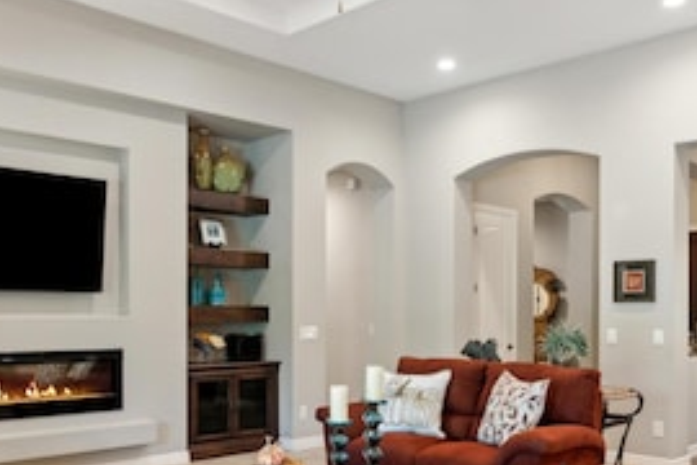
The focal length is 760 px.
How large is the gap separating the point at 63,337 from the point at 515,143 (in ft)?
14.3

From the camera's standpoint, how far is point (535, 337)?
30.2ft

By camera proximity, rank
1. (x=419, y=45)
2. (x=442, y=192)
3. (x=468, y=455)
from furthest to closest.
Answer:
(x=442, y=192), (x=419, y=45), (x=468, y=455)

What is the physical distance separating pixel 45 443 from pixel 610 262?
15.6 feet

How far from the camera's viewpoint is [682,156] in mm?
6460

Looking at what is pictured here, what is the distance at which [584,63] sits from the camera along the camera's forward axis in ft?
22.7

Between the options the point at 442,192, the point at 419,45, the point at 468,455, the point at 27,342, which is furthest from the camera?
the point at 442,192

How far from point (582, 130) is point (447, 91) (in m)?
1.54

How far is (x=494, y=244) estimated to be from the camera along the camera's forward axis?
28.2 feet

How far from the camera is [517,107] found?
24.1ft

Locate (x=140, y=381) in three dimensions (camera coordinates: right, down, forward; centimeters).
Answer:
(-167, 119, 591)

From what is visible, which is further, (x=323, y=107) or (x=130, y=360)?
(x=323, y=107)

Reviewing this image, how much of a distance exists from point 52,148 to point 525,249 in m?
5.34

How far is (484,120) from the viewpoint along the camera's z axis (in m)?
7.57

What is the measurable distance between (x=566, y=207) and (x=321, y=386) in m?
3.99

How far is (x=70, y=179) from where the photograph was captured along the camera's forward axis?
576 centimetres

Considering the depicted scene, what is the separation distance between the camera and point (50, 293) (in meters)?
5.66

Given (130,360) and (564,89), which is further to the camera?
(564,89)

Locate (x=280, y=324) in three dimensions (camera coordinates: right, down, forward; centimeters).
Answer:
(-65, 87, 700)

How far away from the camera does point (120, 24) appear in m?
5.91

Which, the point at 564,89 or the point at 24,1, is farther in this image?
the point at 564,89

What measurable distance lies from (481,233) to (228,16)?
3.81 meters

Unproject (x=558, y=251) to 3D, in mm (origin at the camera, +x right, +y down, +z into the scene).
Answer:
(2691, 290, 9996)
